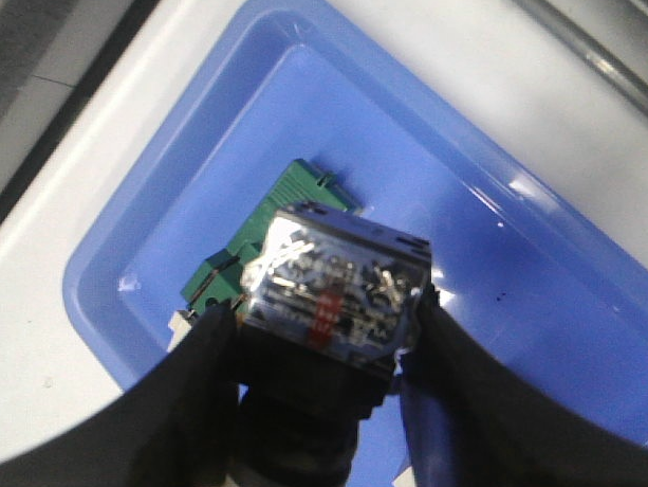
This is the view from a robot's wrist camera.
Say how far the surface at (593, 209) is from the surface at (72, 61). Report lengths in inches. It comes to 12.6 in.
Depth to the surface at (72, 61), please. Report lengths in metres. 0.333 m or so.
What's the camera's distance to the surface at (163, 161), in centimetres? Around 30.7 cm.
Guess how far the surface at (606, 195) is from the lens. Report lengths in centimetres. About 25.4 cm.
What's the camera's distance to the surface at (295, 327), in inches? 4.2 in or so.
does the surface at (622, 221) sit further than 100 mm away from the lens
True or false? True
